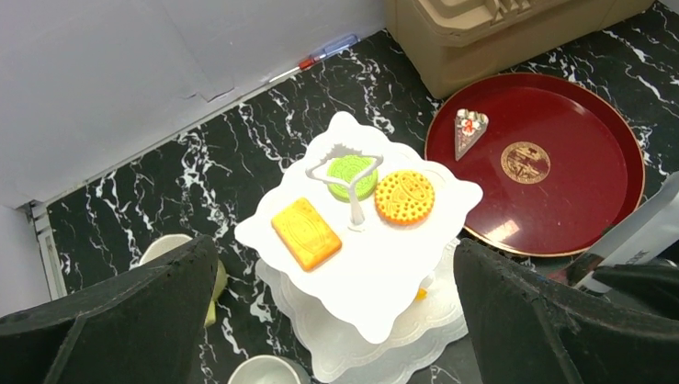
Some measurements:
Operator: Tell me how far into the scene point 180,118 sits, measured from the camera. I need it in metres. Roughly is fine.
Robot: 0.70m
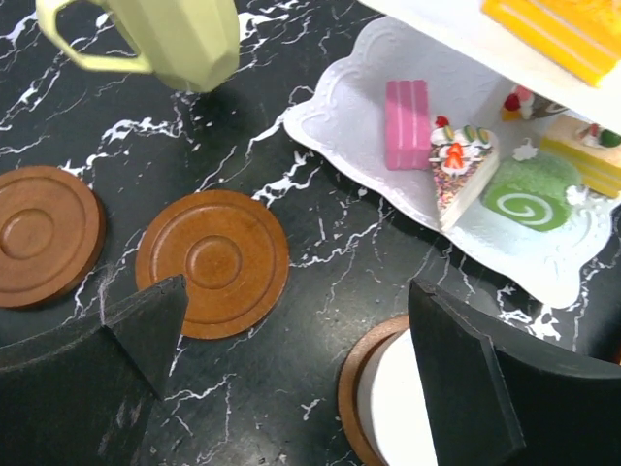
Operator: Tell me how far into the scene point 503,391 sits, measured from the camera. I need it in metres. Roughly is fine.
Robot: 0.07m
